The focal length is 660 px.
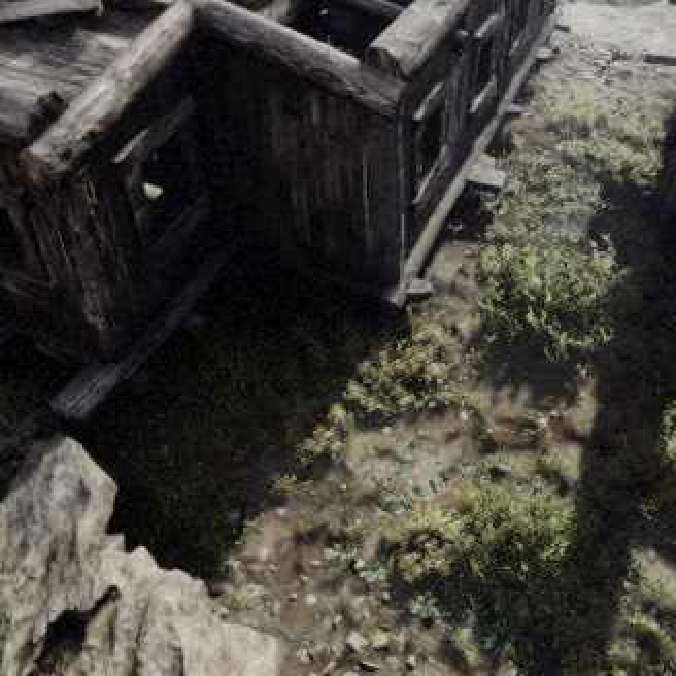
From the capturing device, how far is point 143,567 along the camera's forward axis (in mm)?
5618

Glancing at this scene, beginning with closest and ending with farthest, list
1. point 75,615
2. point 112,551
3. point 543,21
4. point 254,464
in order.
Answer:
1. point 75,615
2. point 112,551
3. point 254,464
4. point 543,21

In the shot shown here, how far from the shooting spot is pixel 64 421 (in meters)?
7.64

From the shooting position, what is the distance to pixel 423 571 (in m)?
6.51

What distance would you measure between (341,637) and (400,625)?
54cm

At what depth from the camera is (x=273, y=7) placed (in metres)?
7.55

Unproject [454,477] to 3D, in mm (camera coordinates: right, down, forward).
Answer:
(1229, 1401, 7149)

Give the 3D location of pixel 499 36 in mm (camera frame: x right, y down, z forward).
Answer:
(2523, -4698, 9640)

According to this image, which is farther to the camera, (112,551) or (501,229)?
(501,229)

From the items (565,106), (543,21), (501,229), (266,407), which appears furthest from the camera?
(543,21)

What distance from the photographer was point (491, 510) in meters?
6.65

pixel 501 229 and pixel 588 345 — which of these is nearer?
pixel 588 345

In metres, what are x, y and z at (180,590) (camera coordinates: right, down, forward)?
(-1.20, 1.88, 5.38)

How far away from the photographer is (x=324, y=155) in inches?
281

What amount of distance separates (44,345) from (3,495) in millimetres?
1634

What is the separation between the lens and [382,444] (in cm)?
738

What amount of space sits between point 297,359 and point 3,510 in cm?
321

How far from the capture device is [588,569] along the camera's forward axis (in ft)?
21.1

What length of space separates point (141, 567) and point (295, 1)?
6563 mm

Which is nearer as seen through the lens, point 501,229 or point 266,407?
point 266,407

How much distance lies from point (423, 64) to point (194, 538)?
5173 mm

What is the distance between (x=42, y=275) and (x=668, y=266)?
26.3 feet

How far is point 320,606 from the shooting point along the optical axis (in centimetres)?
635
